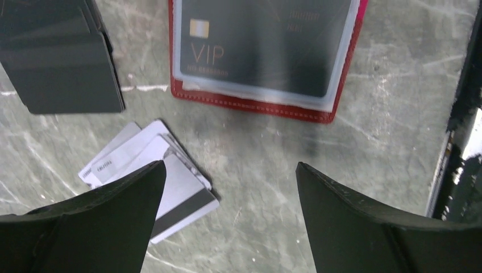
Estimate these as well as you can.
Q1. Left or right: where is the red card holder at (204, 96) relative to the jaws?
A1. left

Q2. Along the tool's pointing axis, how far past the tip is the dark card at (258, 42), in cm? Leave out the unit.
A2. 4.2

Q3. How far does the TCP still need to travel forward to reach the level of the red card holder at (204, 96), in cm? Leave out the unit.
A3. 3.7

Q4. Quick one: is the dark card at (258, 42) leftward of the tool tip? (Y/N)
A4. N

